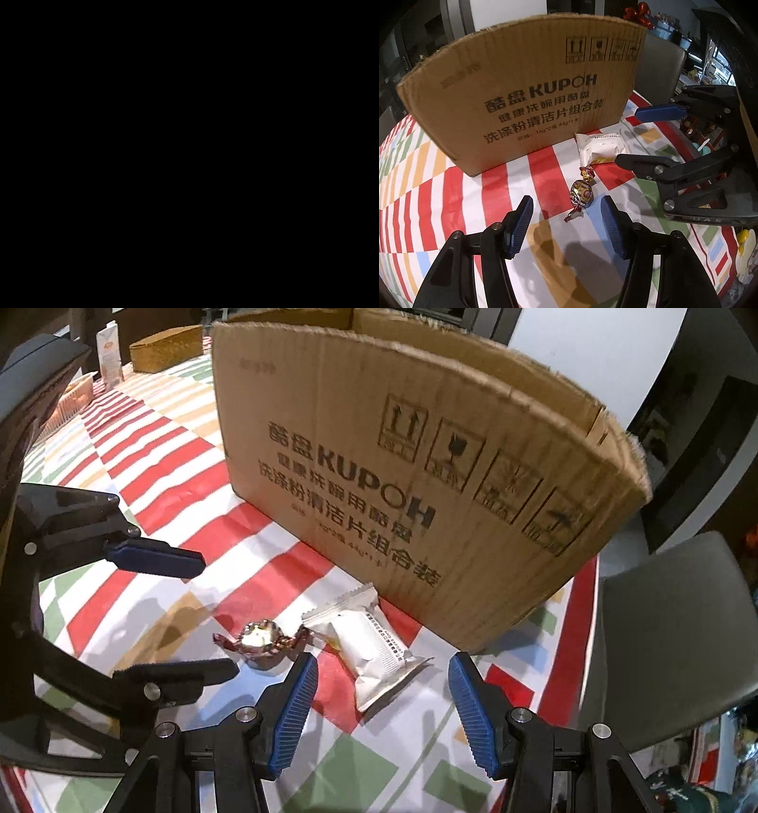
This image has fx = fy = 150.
Along the optical axis, the spot at (454, 189) lies beyond the open cardboard box seen at (520, 95) by 4.9 centimetres.
Measured from the camera, the striped tablecloth seen at (450, 189) is 15.4 centimetres away.
Between the spot at (494, 243) and the foil-wrapped candy seen at (581, 193), the greater distance from the camera belongs to the foil-wrapped candy seen at (581, 193).
